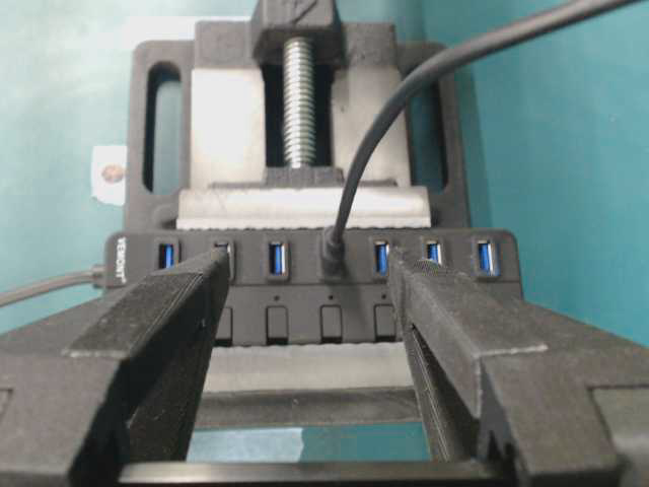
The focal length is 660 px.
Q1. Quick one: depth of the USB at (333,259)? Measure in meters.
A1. 0.24 meters.

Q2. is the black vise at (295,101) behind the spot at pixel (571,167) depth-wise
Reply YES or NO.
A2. NO.

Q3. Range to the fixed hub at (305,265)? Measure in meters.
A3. 0.25 meters.

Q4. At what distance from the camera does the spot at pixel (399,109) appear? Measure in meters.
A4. 0.13 meters.

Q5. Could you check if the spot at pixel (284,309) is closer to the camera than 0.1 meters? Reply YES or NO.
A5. NO.

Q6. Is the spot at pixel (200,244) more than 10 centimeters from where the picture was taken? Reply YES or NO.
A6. YES.

